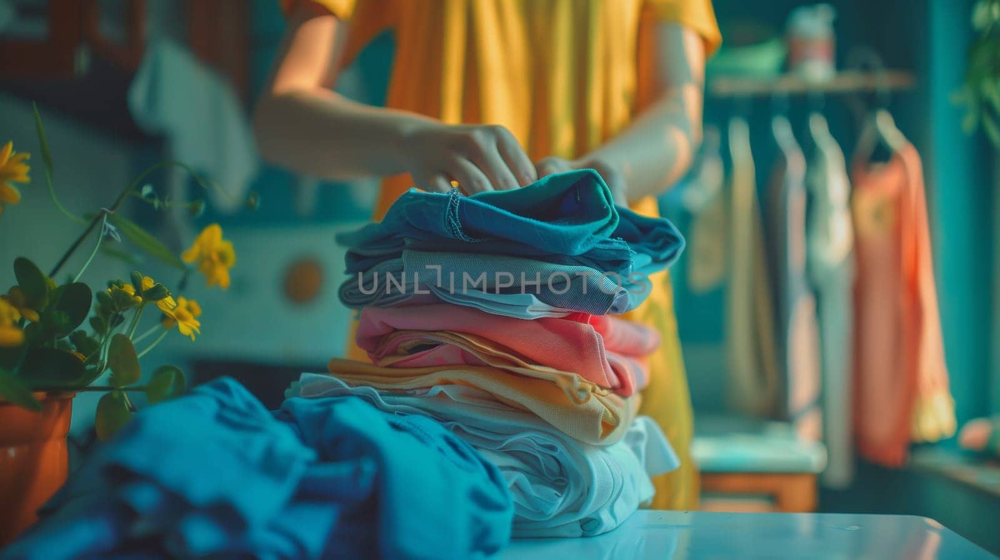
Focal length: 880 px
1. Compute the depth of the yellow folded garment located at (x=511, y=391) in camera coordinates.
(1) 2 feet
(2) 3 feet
1
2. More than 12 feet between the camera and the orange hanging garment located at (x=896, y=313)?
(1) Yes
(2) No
2
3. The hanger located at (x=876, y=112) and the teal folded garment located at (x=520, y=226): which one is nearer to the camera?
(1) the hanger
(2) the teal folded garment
2
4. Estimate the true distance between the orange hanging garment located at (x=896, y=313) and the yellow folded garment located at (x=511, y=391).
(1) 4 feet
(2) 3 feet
1
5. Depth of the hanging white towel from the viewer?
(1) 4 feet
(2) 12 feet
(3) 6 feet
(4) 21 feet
3
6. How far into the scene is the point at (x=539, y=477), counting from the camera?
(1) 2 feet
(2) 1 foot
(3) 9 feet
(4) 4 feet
1
